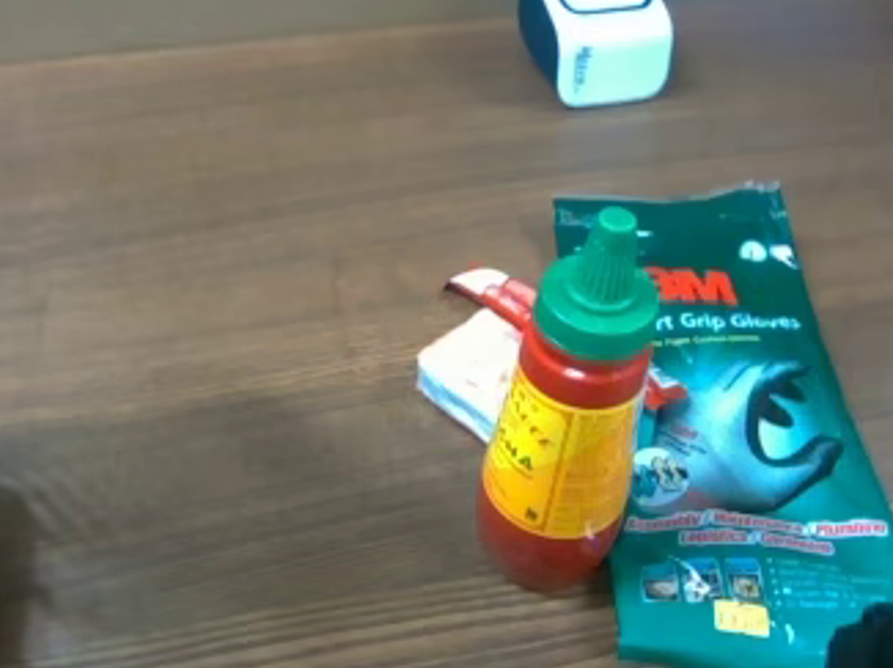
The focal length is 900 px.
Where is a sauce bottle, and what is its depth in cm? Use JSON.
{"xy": [553, 485], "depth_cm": 33.2}
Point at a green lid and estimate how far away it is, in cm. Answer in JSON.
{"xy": [597, 306], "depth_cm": 28.7}
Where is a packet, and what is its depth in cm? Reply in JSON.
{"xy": [762, 548], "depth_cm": 38.0}
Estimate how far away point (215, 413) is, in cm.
45.0
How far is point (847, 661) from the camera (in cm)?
10.0
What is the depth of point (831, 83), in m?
0.695
